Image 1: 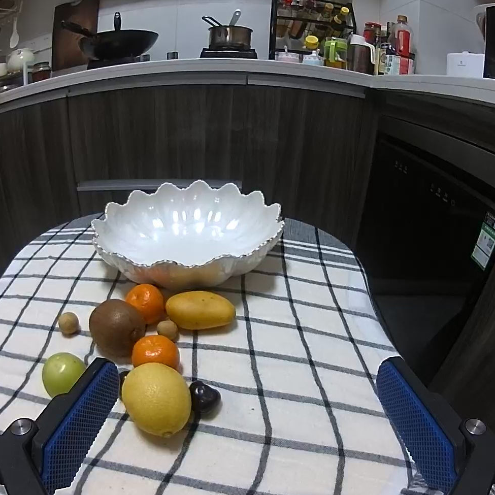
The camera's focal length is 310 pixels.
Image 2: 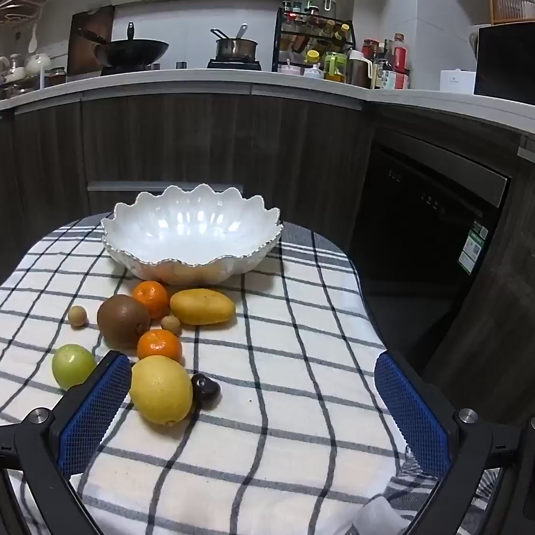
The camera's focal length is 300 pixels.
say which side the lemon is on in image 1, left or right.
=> left
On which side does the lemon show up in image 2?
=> left
